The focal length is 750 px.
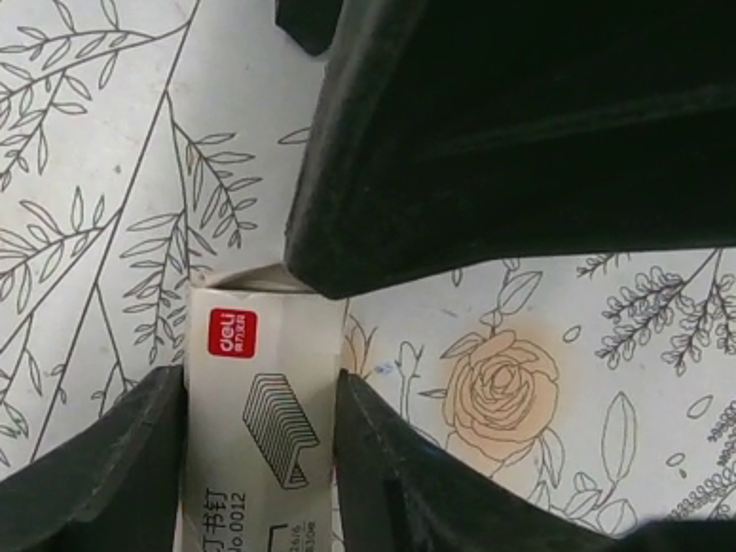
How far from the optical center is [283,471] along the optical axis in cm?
13.3

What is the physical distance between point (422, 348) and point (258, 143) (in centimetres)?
5.5

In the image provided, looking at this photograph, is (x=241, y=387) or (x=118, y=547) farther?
(x=241, y=387)

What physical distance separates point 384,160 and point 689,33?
3.1 cm

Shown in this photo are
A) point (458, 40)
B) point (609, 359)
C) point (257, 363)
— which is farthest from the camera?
point (609, 359)

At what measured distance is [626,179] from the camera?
8.8 centimetres

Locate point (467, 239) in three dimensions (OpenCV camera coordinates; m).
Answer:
(0.012, -0.005, 0.098)

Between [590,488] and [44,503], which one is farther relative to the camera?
[590,488]

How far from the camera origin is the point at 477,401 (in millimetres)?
165

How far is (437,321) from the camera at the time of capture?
161 millimetres

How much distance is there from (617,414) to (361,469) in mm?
85

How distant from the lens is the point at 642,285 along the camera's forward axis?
172mm

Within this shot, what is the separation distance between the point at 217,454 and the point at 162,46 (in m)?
0.08

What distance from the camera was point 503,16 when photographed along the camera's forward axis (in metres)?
0.07

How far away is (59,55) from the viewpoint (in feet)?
0.44

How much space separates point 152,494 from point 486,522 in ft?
0.16

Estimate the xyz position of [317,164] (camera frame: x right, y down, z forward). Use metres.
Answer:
(-0.006, -0.013, 0.086)

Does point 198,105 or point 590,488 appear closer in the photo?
point 198,105

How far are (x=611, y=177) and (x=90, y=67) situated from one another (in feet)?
0.32

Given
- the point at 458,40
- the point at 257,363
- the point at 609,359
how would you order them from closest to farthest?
1. the point at 458,40
2. the point at 257,363
3. the point at 609,359

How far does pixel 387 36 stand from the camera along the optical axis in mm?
67

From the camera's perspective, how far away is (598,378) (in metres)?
0.17

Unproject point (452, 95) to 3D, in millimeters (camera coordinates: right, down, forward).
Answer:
(8, -18, 76)
